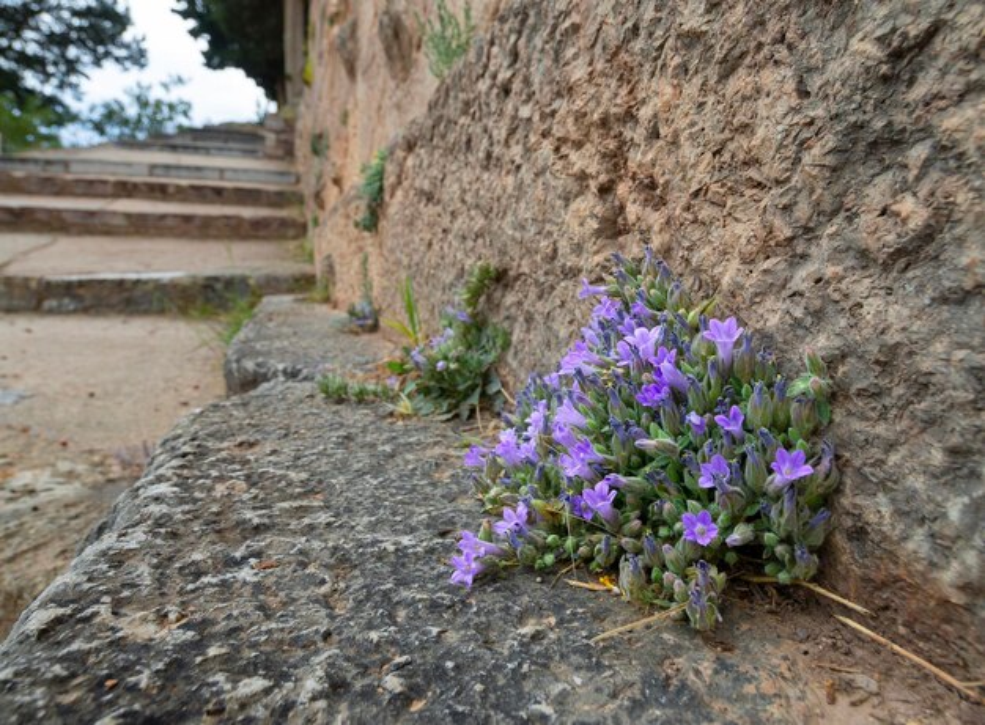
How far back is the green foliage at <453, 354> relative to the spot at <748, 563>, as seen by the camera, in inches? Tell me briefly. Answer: About 15.5 inches.
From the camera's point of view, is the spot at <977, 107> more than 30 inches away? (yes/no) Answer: No.
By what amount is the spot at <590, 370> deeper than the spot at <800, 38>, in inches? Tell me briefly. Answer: About 3.8 inches further away.
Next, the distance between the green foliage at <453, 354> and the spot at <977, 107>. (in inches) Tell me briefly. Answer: Best guess: 23.6 inches.
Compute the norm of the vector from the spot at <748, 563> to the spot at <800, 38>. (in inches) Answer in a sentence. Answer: The distance is about 14.2 inches.
